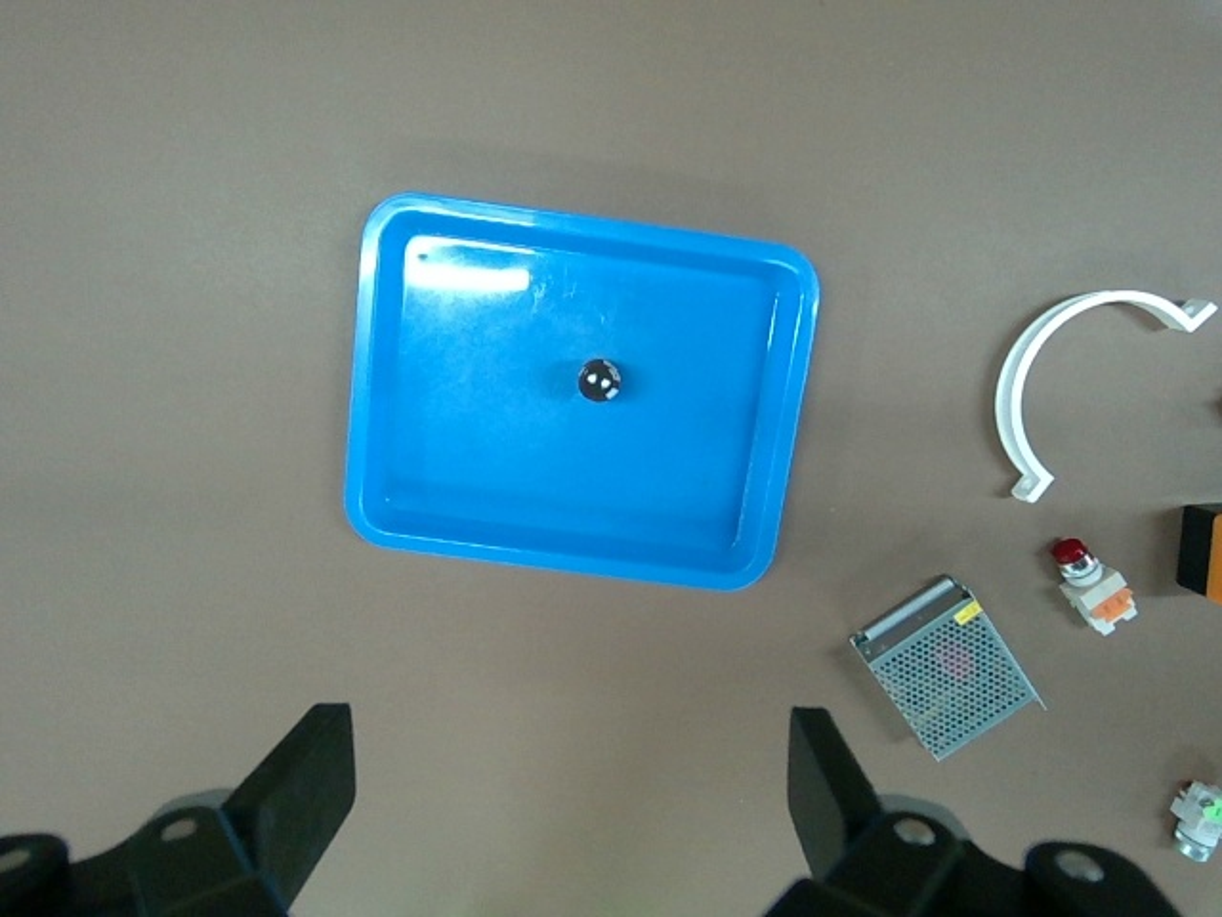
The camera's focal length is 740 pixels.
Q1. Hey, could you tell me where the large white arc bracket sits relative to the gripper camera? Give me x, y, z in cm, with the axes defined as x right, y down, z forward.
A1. 42.4, -11.0, 55.1

